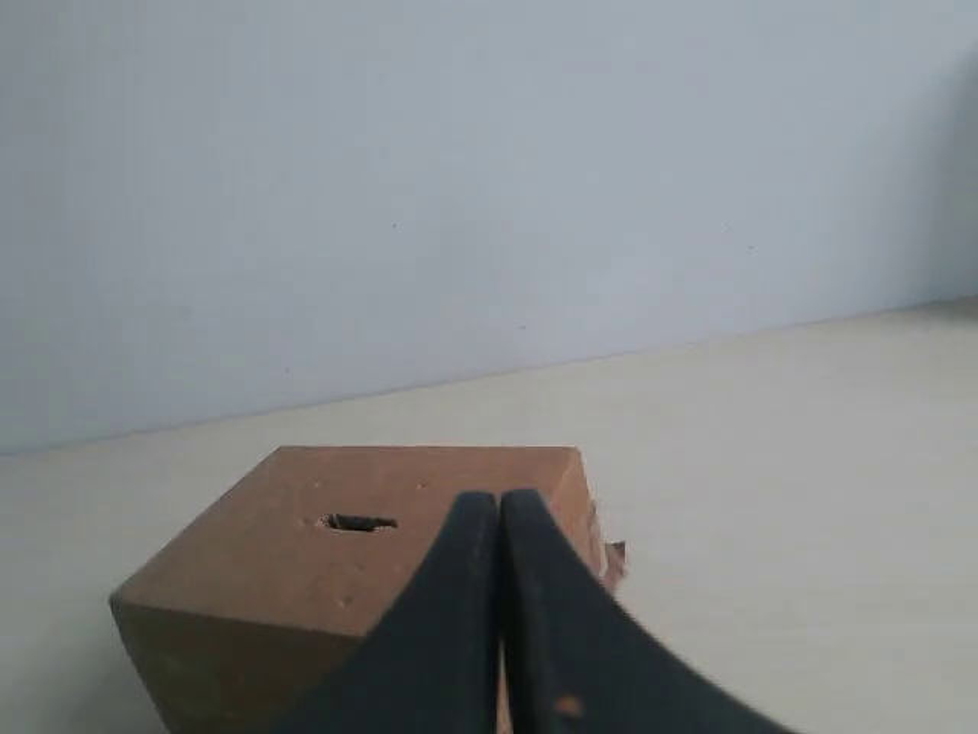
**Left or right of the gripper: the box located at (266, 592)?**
left

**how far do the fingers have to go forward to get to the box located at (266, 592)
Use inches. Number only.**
6.7

